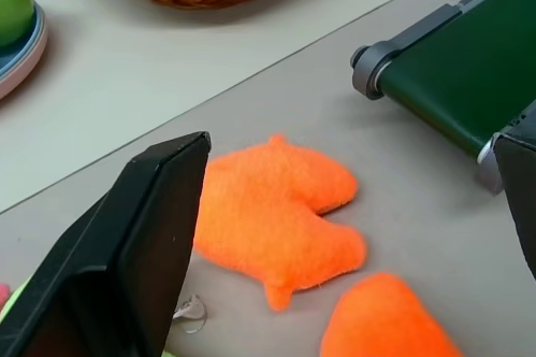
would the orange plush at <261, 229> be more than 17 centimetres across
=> no
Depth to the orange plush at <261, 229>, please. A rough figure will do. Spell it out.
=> twenty-two centimetres
